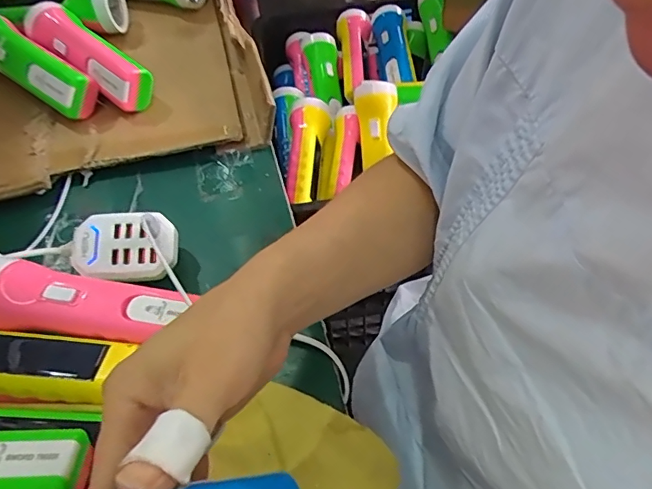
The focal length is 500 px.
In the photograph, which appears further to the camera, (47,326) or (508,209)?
(47,326)

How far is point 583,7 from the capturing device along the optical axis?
207 millimetres

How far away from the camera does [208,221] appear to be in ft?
1.424

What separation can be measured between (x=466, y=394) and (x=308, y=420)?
0.105 metres

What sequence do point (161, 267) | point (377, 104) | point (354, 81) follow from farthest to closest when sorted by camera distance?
point (354, 81), point (377, 104), point (161, 267)

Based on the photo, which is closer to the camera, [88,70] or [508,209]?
[508,209]

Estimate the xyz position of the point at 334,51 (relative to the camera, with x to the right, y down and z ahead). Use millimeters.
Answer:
(13, -283, 736)

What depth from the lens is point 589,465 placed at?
7.58 inches

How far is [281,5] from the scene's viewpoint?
803mm

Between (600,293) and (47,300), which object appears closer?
(600,293)

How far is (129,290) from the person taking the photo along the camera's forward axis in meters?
0.349

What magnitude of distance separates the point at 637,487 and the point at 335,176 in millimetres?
484

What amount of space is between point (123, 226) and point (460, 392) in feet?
0.896

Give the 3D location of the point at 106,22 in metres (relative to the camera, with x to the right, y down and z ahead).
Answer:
(-0.243, -0.247, 0.568)

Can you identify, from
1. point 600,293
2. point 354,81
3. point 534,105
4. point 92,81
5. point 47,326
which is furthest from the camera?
point 354,81

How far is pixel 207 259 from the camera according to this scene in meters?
0.417

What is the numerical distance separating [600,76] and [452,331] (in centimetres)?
15.9

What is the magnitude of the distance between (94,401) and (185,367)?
0.148m

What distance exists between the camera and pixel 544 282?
7.73 inches

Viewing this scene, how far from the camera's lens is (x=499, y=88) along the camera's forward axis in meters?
0.249

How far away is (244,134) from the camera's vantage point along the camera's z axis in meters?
0.478

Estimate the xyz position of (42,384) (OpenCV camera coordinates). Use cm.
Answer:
(-17.7, 8.7, 31.4)

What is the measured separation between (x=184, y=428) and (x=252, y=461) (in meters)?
0.133
